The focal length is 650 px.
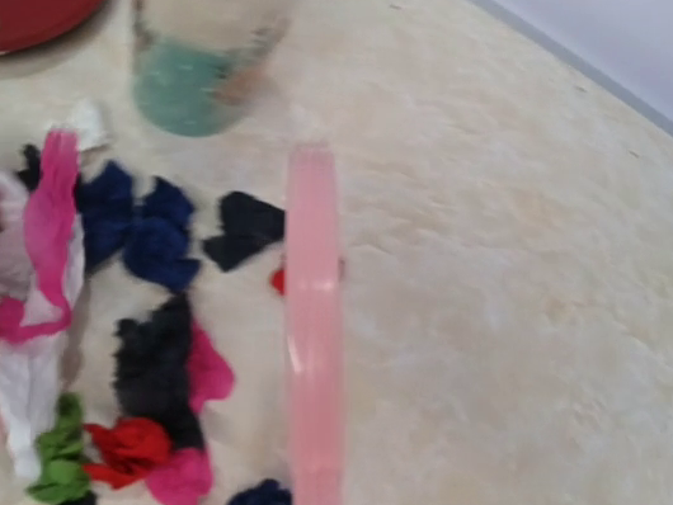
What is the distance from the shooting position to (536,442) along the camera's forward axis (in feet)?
1.265

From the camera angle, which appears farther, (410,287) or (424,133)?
(424,133)

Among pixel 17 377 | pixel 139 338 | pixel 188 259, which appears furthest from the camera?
pixel 188 259

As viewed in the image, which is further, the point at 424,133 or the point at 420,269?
the point at 424,133

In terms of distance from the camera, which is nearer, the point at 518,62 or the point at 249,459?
the point at 249,459

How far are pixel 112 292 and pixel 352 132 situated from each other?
191 mm

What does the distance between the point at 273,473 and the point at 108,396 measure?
9.4 centimetres

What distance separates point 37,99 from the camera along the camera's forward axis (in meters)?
0.361

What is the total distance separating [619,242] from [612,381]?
114 mm

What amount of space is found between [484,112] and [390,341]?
0.677 ft

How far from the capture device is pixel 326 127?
424 mm

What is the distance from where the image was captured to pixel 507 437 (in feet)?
1.247

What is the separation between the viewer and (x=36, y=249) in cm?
27.5

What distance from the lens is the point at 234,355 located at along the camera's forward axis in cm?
34.3

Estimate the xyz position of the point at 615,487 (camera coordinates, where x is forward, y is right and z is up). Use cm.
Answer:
(39.3, 18.4, -15.3)

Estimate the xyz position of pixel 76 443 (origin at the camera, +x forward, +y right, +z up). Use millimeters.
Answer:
(282, -121, -89)

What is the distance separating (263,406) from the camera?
33.7cm

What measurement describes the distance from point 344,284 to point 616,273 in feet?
0.728

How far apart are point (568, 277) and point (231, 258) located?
0.240 meters

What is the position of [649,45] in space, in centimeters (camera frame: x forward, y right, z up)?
(53.5, 28.0, 18.5)

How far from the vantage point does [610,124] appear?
1.749ft

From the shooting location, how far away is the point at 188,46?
0.305 m

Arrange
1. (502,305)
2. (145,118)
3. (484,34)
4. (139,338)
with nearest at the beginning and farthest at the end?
(139,338) → (145,118) → (502,305) → (484,34)
